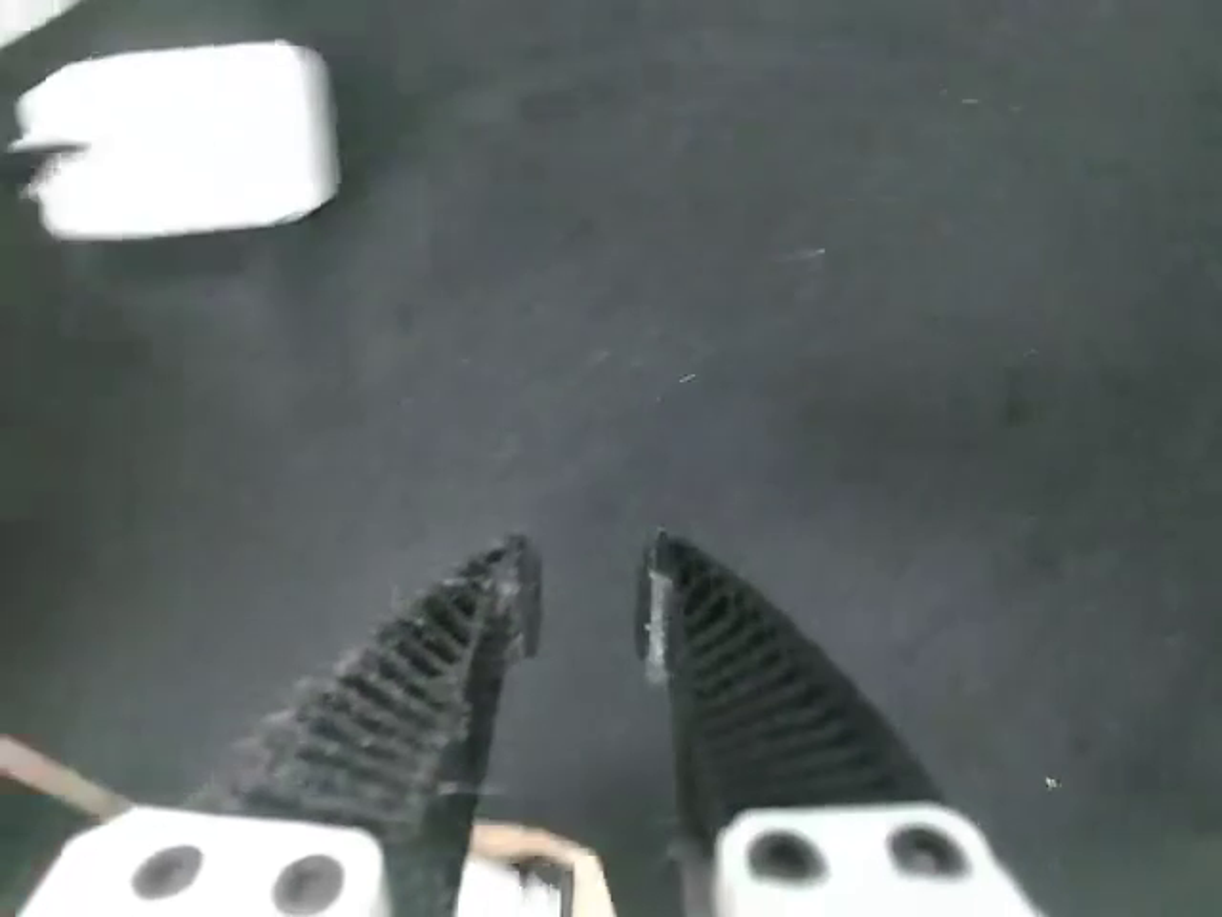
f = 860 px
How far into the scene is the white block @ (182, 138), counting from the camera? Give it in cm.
18.3
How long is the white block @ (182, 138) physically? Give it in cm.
6.0
